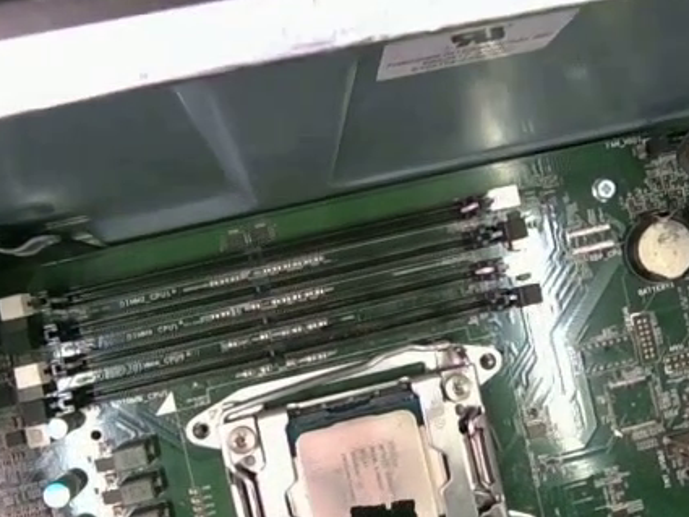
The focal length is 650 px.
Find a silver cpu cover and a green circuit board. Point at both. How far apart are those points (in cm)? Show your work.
Silver cpu cover: at (389, 428), depth ≈ 19.9 cm
Green circuit board: at (628, 358), depth ≈ 21.4 cm
Offset across the image ≈ 8.3 cm
Depth offset = 21.4 - 19.9 = 1.5 cm
Straight-line distance = sqrt(offset across the image^2 + depth offset^2) = sqrt(8.3^2 + 1.5^2) = 8.4 cm
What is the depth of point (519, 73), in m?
0.120
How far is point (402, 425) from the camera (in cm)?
19.9
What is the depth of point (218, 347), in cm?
20.3
